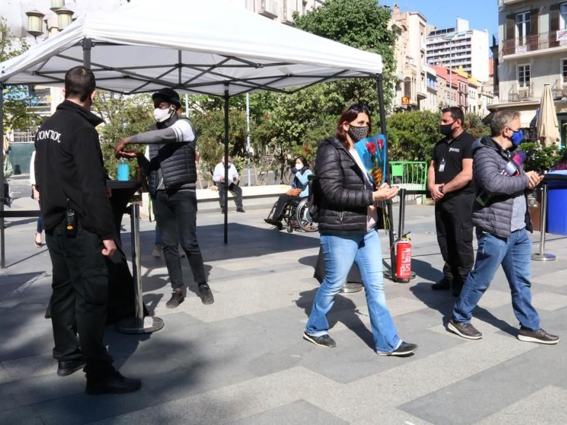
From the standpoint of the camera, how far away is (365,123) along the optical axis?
434 cm

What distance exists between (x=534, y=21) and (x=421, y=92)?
116ft

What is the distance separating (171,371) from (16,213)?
2124 mm

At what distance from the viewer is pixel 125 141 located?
4.95 metres

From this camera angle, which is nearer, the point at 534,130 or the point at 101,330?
the point at 101,330

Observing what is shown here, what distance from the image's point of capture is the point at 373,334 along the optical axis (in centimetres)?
443

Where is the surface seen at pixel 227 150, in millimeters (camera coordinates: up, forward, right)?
(1016, 9897, -921)

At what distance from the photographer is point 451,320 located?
4928mm

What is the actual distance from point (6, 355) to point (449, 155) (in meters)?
4.40

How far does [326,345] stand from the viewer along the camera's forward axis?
454 centimetres

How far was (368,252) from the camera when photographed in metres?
4.31

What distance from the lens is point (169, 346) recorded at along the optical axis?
4.61 m

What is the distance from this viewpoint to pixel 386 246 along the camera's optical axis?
9.54m

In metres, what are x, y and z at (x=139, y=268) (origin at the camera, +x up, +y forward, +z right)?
(-0.47, 5.04, -1.20)

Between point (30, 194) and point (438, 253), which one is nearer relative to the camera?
point (438, 253)

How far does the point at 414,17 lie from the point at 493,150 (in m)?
76.3

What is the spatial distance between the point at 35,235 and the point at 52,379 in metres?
7.27

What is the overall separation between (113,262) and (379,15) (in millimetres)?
35771

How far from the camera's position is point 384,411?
3445 millimetres

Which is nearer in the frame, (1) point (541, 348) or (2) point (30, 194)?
(1) point (541, 348)

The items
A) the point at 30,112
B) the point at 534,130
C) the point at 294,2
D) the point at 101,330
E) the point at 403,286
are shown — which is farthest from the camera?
the point at 294,2

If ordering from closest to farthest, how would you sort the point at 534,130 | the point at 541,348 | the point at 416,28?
the point at 541,348, the point at 534,130, the point at 416,28

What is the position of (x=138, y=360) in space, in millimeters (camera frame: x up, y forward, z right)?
(-1059, 4300, -1036)
